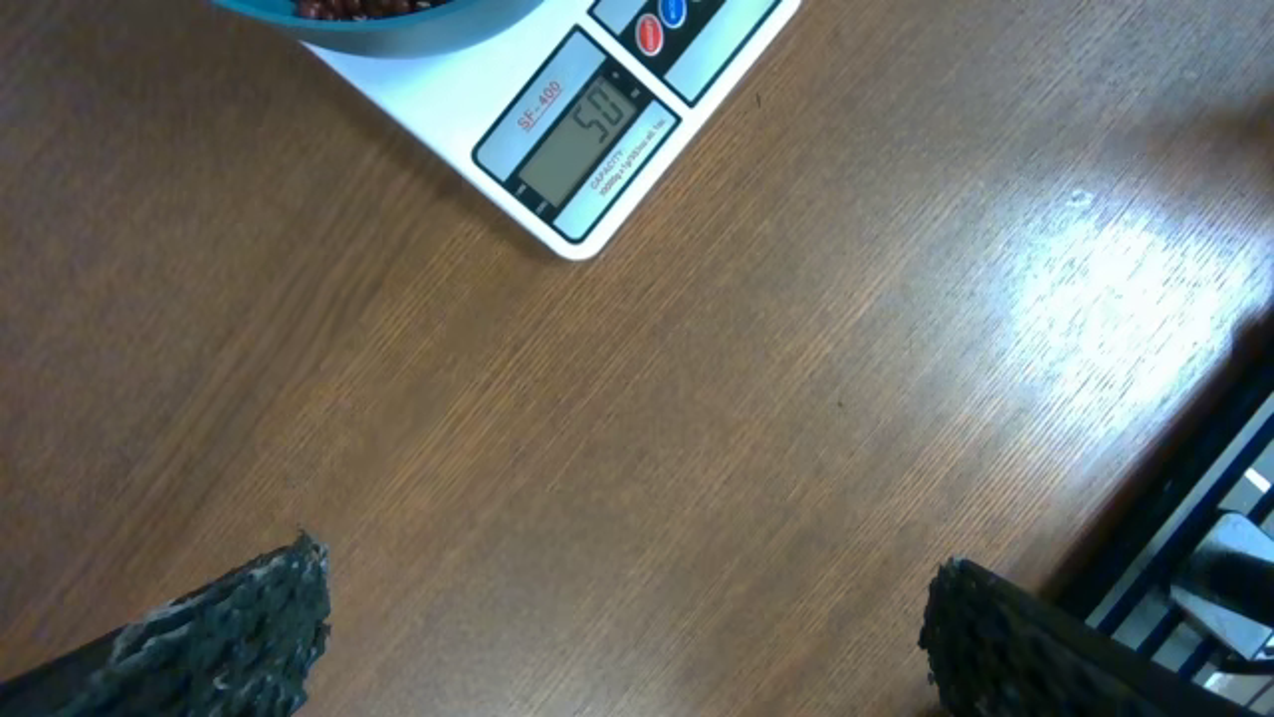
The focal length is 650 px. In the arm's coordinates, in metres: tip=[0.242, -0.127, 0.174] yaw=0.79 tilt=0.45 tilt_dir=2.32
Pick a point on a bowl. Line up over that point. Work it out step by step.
Bowl: at (379, 32)
Where the gripper would land: (628, 434)
Error right in the picture: about -0.074 m
Error up in the picture: about 0.127 m
Picture right, in the arm's axes = (cos(yaw), sin(yaw)) = (cos(0.79), sin(0.79)) = (0.704, 0.710)
Picture up, in the arm's axes = (-sin(yaw), cos(yaw)) = (-0.710, 0.704)
Move = error right * picture right + error up * picture up = -0.074 * (0.704, 0.710) + 0.127 * (-0.710, 0.704) = (-0.142, 0.037) m
Goal = tip + move = (0.242, -0.127) + (-0.142, 0.037) = (0.100, -0.090) m
Length of the move = sqrt((-0.142)^2 + 0.037^2) = 0.147 m
Lined up before moving (within 0.02 m)? 0.147 >= 0.02, so no
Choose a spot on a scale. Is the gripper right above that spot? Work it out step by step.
Scale: at (560, 108)
Where the gripper would land: (628, 434)
Error right in the picture: about -0.028 m
Error up in the picture: about 0.132 m
Picture right, in the arm's axes = (cos(yaw), sin(yaw)) = (cos(0.79), sin(0.79)) = (0.704, 0.710)
Picture up, in the arm's axes = (-sin(yaw), cos(yaw)) = (-0.710, 0.704)
Move = error right * picture right + error up * picture up = -0.028 * (0.704, 0.710) + 0.132 * (-0.710, 0.704) = (-0.113, 0.073) m
Goal = tip + move = (0.242, -0.127) + (-0.113, 0.073) = (0.129, -0.054) m
Length of the move = sqrt((-0.113)^2 + 0.073^2) = 0.135 m
Lined up (within 0.02 m)? 0.135 >= 0.02, so no
